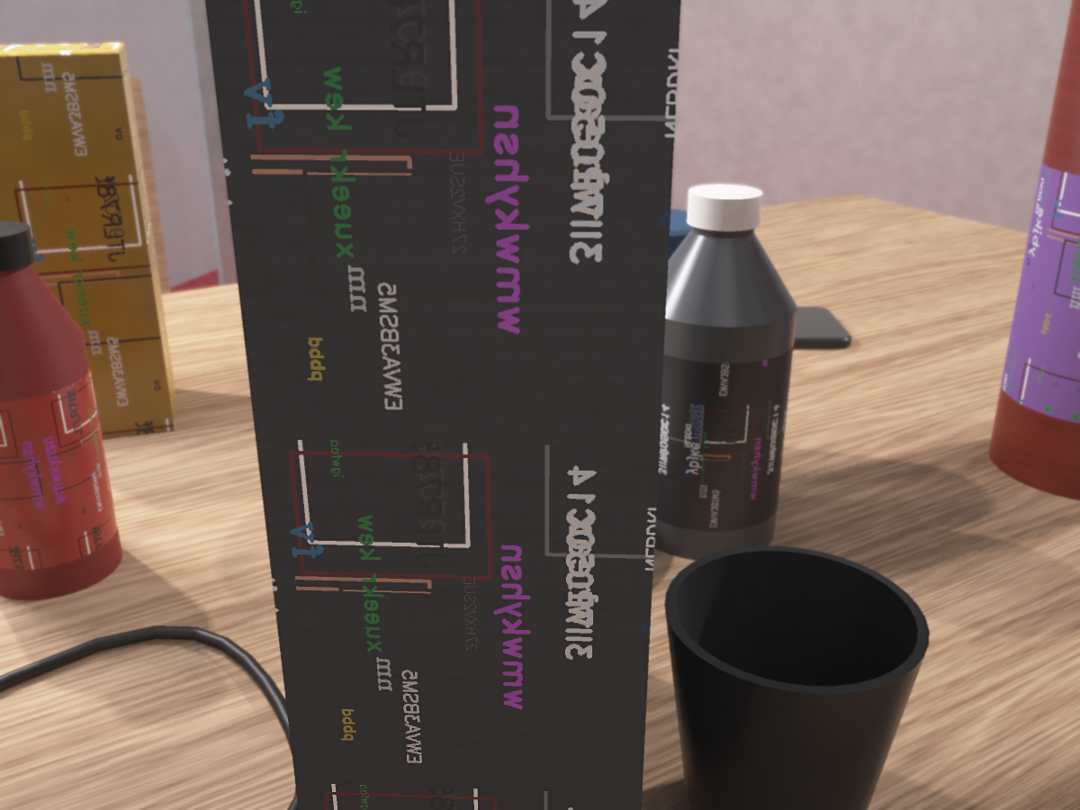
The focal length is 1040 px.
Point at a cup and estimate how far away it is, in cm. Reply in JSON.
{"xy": [788, 642], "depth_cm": 32.9}
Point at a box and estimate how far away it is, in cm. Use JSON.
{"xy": [89, 218], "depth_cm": 53.4}
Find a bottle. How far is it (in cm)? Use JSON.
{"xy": [723, 381], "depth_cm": 42.7}
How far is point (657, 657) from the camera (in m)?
0.396
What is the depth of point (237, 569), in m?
0.454
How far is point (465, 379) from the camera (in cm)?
14.6
